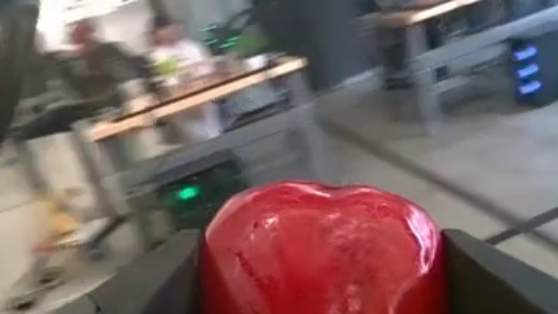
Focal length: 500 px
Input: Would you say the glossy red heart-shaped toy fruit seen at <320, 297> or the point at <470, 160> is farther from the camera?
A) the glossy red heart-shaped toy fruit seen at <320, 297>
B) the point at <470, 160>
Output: B)
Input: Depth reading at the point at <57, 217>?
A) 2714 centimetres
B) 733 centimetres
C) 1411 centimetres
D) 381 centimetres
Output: D)
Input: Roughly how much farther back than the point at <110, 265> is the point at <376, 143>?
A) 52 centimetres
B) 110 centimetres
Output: A)
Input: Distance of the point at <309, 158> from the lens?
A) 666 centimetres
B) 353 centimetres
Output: B)
